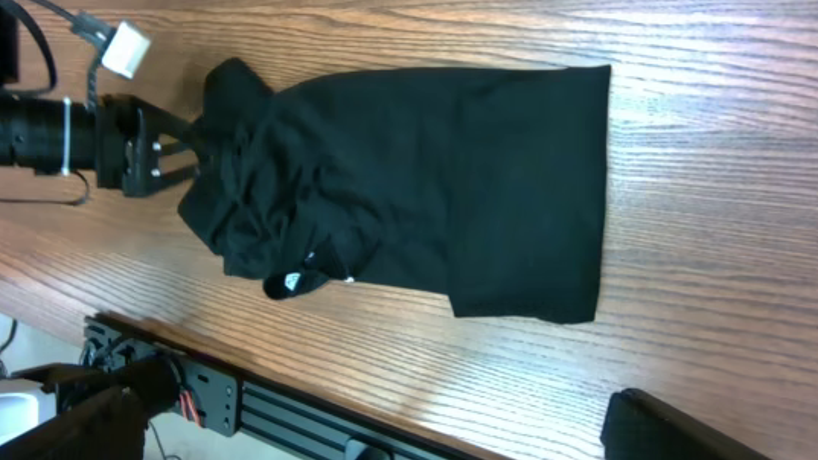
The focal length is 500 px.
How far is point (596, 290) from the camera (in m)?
0.37
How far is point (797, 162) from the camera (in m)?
0.31
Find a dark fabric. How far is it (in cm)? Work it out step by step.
Position in the image: (410, 178)
Edges: (390, 283), (396, 70)
Apparent size = sqrt((396 - 390)**2 + (283 - 70)**2) = 213 px
Real size ~ 18.1 cm
Distance = focal length * real size / apparent size = 500 * 18.1 / 213 = 42.5 cm
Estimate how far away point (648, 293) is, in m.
0.36
